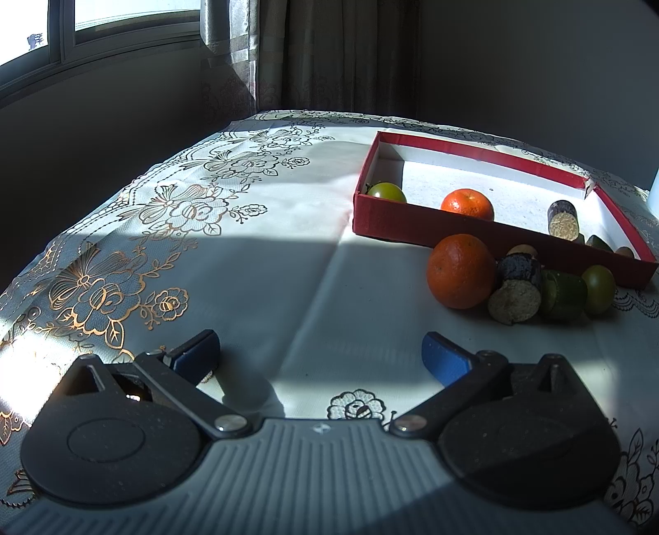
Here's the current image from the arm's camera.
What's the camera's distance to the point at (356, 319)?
~16.7 cm
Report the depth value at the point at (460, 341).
~15.3 cm
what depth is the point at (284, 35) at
~57.8 cm
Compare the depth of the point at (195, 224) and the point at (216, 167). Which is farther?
the point at (216, 167)
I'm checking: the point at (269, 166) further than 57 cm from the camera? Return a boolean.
false
